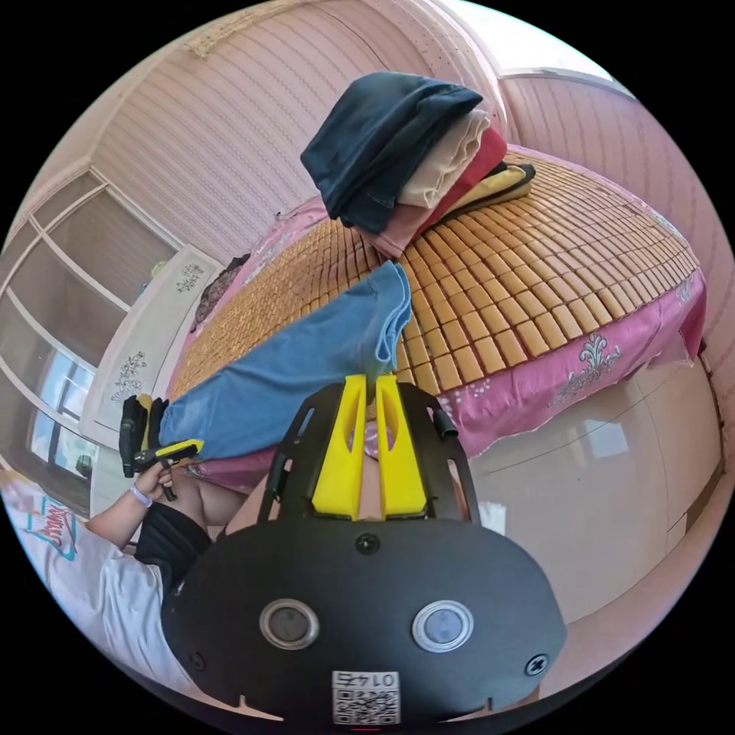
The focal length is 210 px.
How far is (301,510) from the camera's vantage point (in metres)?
0.056

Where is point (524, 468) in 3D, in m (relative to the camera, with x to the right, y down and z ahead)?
(0.496, 0.293, 0.521)

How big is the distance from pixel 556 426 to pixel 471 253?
0.615 m

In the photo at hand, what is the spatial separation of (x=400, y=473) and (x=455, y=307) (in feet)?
0.824

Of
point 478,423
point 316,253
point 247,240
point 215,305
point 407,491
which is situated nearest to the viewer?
point 407,491

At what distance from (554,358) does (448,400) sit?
132mm

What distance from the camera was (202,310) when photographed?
1.371m

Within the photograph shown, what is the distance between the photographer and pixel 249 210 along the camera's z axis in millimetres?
1536

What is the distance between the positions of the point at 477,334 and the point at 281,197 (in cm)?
224.4

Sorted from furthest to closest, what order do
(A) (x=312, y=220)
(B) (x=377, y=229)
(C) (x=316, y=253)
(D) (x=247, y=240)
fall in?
1. (D) (x=247, y=240)
2. (A) (x=312, y=220)
3. (C) (x=316, y=253)
4. (B) (x=377, y=229)

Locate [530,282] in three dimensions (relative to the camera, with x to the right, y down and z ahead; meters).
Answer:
(0.209, -0.115, 0.209)

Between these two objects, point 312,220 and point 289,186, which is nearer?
point 312,220

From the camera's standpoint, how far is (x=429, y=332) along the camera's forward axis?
0.264 metres

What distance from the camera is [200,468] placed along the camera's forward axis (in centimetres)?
50.6

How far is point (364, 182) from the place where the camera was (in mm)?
247

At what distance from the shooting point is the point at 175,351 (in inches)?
51.83

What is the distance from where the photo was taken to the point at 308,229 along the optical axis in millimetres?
838

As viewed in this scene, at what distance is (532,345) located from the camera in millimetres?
187

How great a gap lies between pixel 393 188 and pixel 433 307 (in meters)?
0.195

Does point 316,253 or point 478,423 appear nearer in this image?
point 478,423

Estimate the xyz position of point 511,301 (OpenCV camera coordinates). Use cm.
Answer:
(17.8, -8.9, 21.7)

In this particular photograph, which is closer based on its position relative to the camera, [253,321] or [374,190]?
[374,190]

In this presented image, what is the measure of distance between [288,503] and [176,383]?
1.571 meters
